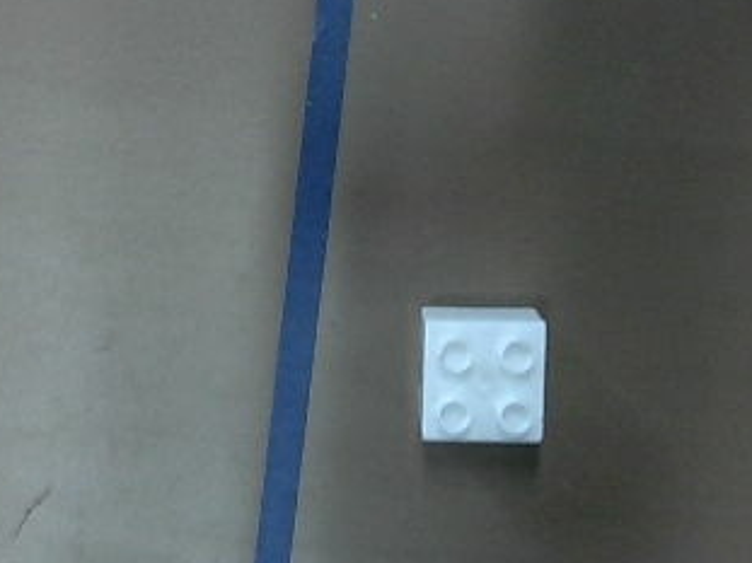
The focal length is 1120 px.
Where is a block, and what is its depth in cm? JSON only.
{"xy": [482, 353], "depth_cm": 29.7}
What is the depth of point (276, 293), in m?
0.31
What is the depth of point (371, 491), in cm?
32.0
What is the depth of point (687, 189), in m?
0.31
